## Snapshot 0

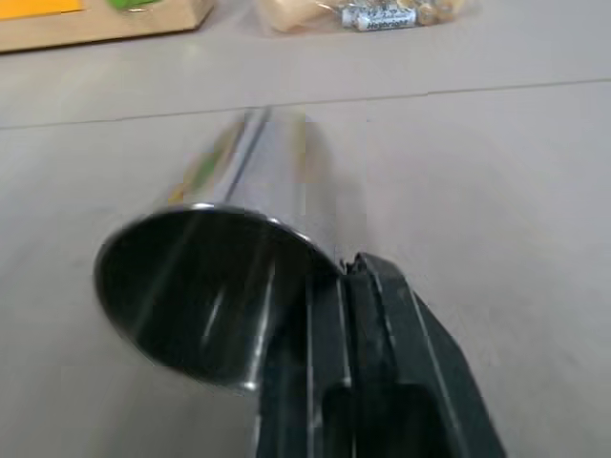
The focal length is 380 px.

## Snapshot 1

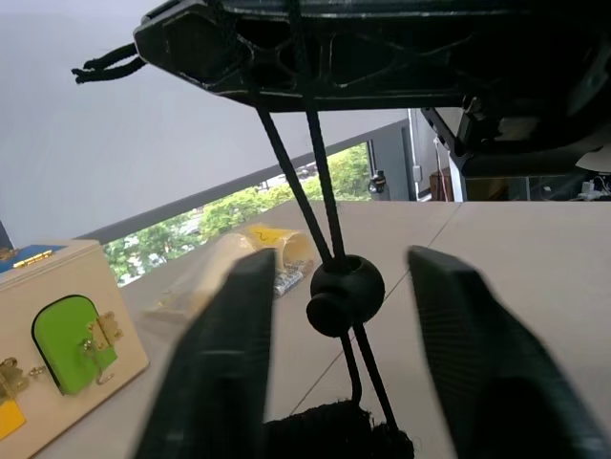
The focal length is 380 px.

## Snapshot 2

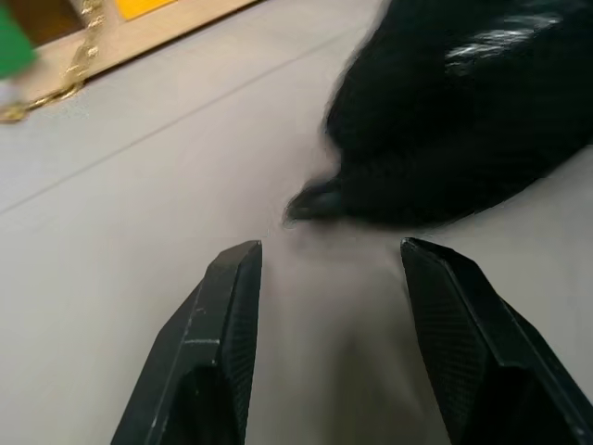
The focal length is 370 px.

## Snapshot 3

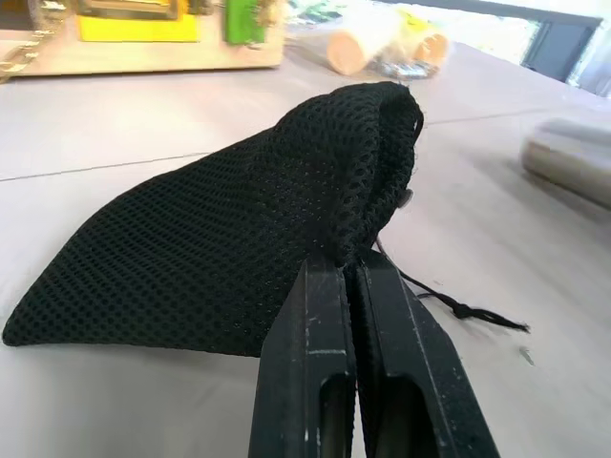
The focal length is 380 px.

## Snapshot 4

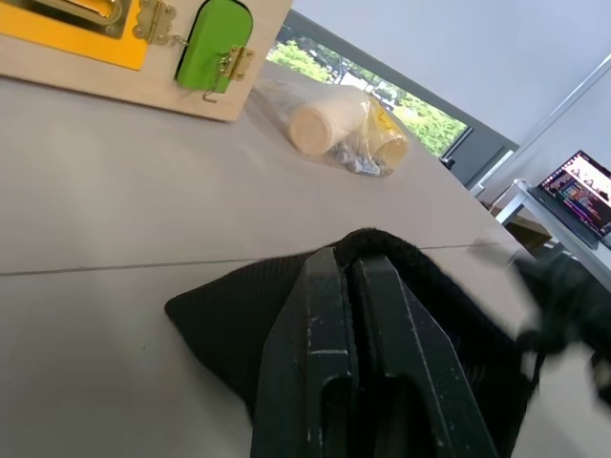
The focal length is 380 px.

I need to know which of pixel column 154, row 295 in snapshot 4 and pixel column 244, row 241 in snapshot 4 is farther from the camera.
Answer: My answer is pixel column 244, row 241 in snapshot 4.
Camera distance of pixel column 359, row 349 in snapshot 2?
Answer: Estimated at 9.4 centimetres.
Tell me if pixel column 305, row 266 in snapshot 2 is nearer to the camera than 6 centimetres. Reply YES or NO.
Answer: NO
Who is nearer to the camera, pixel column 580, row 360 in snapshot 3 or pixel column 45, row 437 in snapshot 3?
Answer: Pixel column 45, row 437 in snapshot 3 is closer.
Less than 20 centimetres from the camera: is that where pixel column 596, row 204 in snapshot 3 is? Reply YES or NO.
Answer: NO
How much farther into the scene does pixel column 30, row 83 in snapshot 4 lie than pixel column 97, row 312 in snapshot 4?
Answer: 8.0 centimetres.
